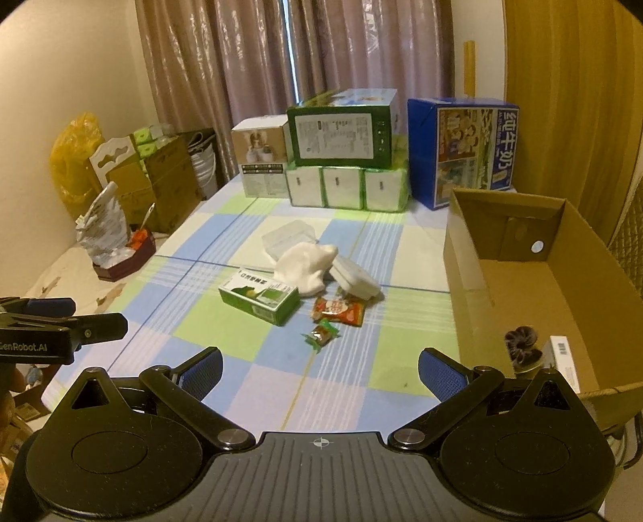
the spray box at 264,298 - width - 6.1 cm.
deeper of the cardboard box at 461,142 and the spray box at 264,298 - The cardboard box.
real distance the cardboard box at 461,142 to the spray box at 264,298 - 48.1 cm.
